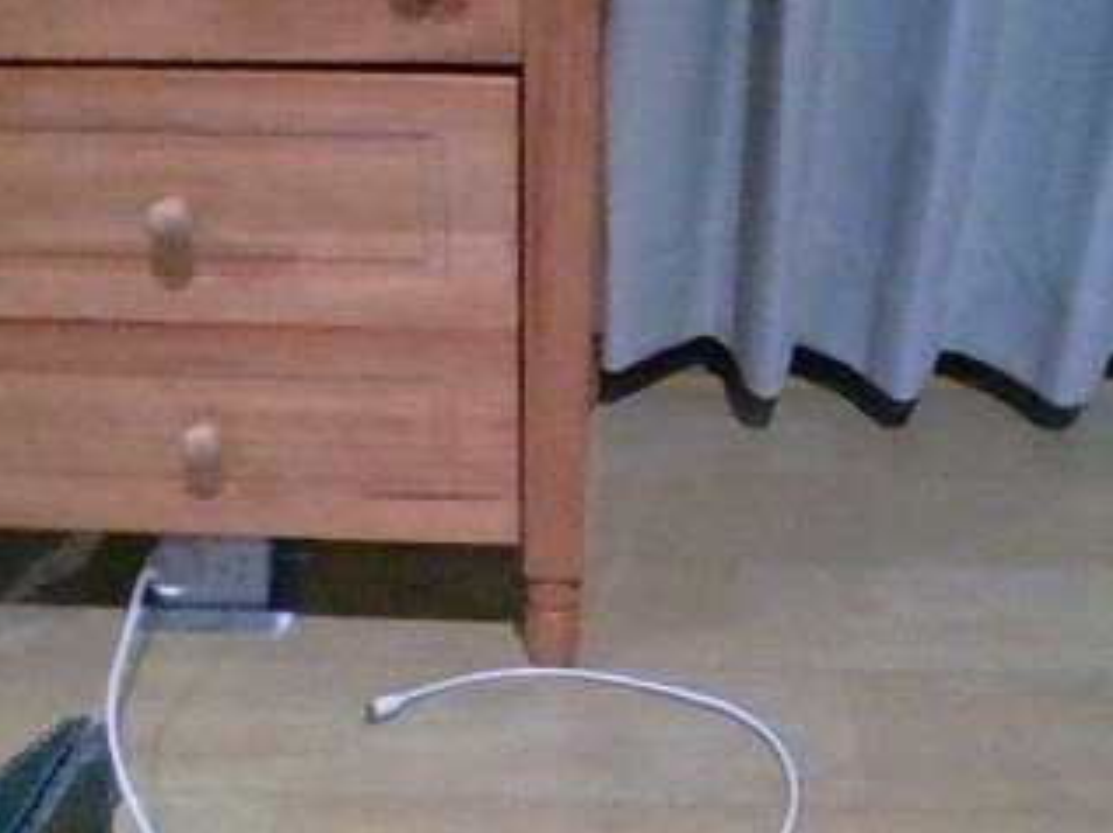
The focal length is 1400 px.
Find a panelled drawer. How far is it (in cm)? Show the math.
Position in the image: (15, 190)
Edges: (163, 319), (168, 70)
Apparent size = sqrt((168 - 163)^2 + (319 - 70)^2) = 249 px
Actual size: about 14.2 cm
Distance = focal length * actual size / apparent size = 1400 * 14.2 / 249 = 79.8 cm
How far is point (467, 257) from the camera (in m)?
0.777
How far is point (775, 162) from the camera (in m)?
1.034
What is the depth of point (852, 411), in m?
1.267
